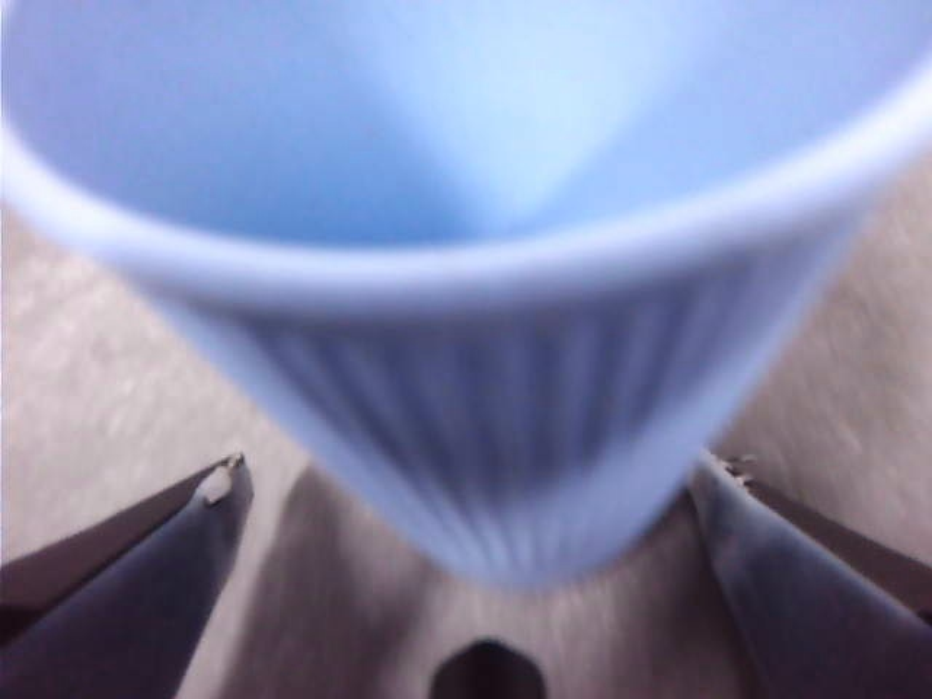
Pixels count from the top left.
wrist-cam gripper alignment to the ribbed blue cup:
left 0 centimeters and up 5 centimeters
